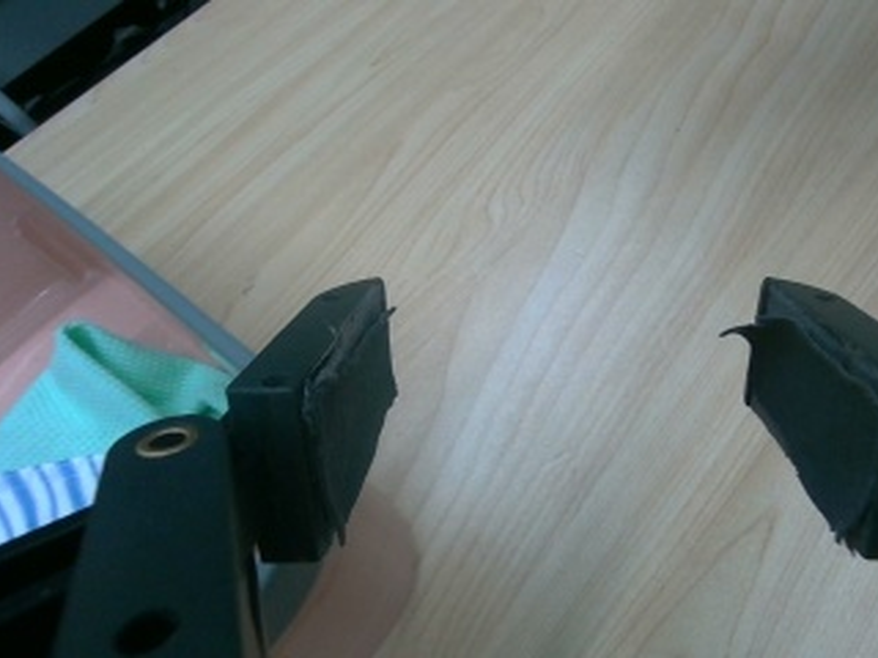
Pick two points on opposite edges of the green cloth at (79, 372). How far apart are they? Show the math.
Real size ≈ 5.0 cm
Edge pixels: (71, 324), (94, 454)
Size in the image = √((94 − 71)² + (454 − 324)²) = 132 px
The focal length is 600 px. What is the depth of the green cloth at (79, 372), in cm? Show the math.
Distance from the camera = focal length × real size ÷ size in the image = 600 × 5.0 ÷ 132 = 22.7 cm
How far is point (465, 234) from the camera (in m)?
0.26
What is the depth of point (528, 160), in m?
0.28
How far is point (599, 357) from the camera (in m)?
0.22
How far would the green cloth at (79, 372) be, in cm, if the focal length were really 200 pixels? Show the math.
Distance from the camera = focal length × real size ÷ size in the image = 200 × 5.0 ÷ 132 = 7.6 cm
